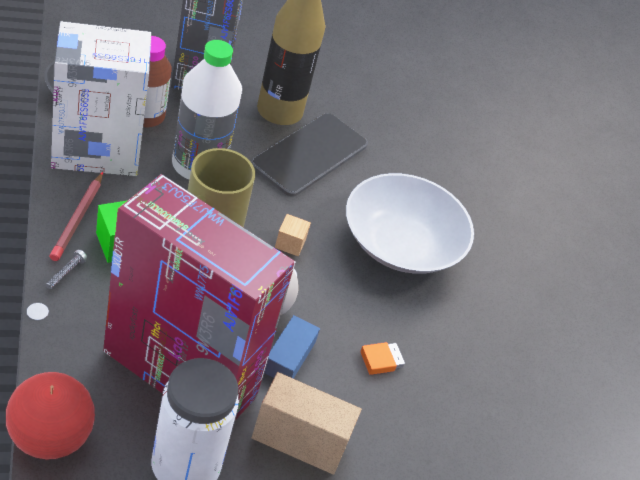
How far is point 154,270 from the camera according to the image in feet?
3.23

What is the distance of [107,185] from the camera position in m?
1.27

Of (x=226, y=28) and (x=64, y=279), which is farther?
(x=226, y=28)

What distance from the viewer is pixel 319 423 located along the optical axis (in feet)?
3.40

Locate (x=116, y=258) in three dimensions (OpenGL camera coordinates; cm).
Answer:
(-18.5, -1.7, -100.9)

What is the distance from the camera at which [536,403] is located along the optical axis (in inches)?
46.67

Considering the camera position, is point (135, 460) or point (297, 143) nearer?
point (135, 460)

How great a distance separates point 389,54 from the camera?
1.54 meters

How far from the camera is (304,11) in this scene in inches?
50.56

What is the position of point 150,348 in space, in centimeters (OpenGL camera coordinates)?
(-16.2, -10.4, -106.3)

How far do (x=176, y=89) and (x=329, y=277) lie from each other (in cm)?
34.1

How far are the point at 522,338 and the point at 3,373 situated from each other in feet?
3.07

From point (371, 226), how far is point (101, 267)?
32.0 cm

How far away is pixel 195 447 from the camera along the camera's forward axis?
965mm

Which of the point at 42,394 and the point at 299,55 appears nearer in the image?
the point at 42,394

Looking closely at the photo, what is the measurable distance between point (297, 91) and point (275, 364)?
39.1cm

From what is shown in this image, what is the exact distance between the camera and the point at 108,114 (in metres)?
1.21
